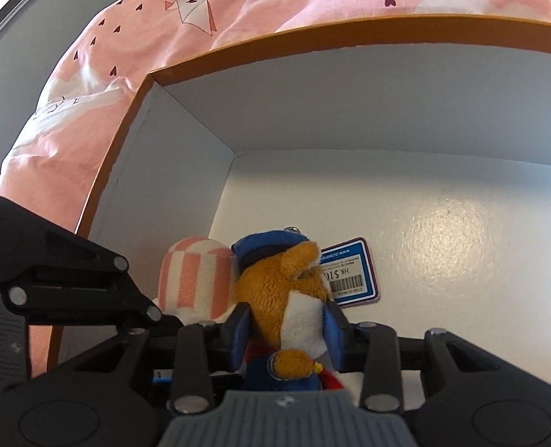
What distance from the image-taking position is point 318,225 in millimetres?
221

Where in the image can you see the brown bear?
(280,288)

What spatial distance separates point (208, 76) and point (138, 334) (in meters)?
0.160

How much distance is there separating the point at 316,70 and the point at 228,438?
169 mm

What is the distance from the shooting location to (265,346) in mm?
127

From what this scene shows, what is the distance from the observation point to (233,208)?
0.259m

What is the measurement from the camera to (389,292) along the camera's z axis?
0.184 metres

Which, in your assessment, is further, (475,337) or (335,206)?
(335,206)

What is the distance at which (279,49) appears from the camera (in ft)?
0.501

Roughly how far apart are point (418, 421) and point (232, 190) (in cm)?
23.6

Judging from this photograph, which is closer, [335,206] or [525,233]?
[525,233]

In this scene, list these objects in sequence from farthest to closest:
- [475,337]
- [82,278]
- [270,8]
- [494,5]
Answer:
1. [270,8]
2. [494,5]
3. [475,337]
4. [82,278]

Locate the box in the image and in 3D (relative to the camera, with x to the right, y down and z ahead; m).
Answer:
(380,32), at (0.047, -0.087, 0.124)

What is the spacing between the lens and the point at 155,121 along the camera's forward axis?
0.199m

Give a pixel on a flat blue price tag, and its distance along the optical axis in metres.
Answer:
(352, 273), 0.191 metres

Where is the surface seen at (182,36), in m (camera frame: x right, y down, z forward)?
(-0.115, -0.228, 0.338)

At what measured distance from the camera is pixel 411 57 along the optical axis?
0.429 feet

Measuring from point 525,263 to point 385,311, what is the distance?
93 mm

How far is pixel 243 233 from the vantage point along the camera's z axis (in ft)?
0.808

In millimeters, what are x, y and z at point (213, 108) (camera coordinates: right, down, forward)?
(-45, -82, 218)
